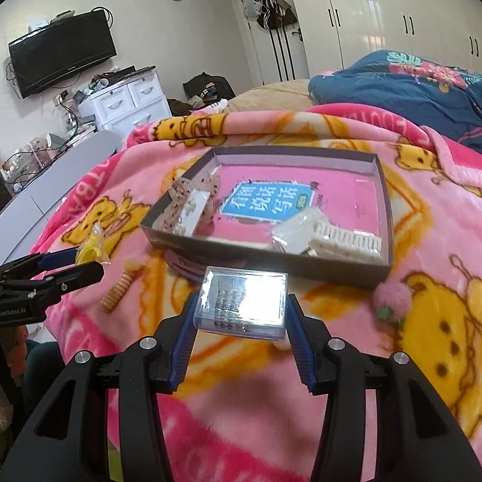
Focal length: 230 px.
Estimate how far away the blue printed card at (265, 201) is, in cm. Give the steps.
Actual size ≈ 12.4 cm
Endpoints: (225, 200), (310, 203)
Apparent size = sqrt((310 - 225)^2 + (203 - 200)^2) = 85 px
Distance = focal length * actual size / apparent size = 230 * 12.4 / 85 = 33.6 cm
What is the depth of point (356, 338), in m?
0.17
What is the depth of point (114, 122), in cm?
110.5
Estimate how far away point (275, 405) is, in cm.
14.2
